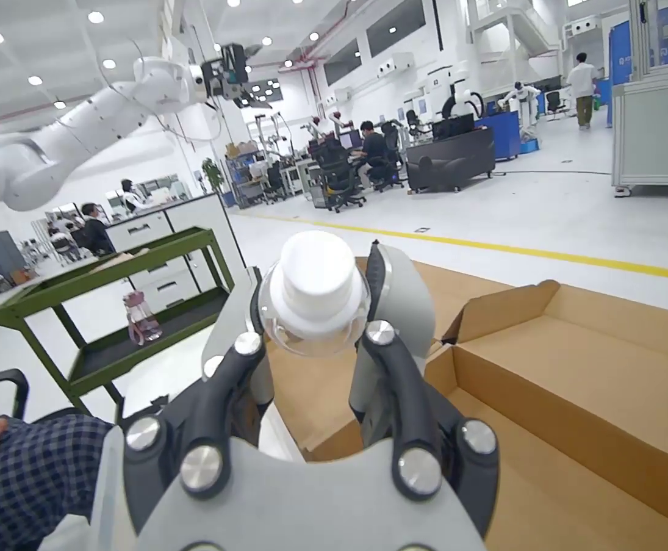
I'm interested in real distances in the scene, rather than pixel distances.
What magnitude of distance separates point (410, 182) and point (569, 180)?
6.106 ft

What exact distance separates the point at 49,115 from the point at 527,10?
9.68 m

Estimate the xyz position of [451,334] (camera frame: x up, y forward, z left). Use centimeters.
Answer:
(-7.6, 38.2, -14.8)

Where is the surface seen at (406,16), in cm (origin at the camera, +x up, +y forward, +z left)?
(506.3, 539.5, -141.1)

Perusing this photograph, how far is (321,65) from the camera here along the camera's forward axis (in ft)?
21.66

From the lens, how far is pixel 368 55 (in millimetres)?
6109

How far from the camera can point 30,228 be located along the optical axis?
4.51m

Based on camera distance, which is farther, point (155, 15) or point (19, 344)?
point (155, 15)

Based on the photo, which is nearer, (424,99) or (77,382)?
(77,382)

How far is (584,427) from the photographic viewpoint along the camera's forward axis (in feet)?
0.83

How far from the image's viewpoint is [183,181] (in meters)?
5.90

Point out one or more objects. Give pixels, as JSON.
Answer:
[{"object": "cap", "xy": [314, 276]}]

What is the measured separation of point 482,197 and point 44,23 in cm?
622.5

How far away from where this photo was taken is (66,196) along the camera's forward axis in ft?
16.07

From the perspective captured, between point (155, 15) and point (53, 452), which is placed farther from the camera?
point (155, 15)

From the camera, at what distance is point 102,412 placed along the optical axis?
4.494 feet

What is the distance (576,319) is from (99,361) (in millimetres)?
1415

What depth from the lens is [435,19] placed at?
199.20 inches
